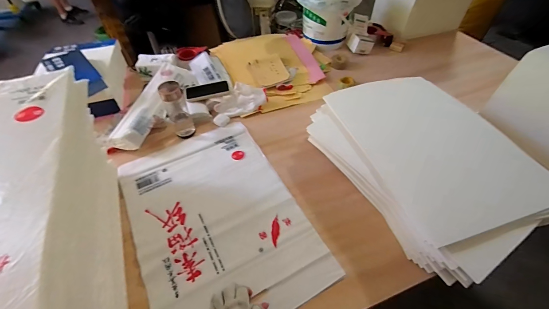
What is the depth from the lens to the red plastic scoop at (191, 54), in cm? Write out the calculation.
Edges: (176, 50), (207, 50)
Actual span across the view ≈ 14.0 cm
Span in pixels = 207 - 176 = 31 px
Focal length ≈ 260 px
Depth = focal length * actual span / span in pixels = 260 * 14.0 / 31 = 117.4 cm
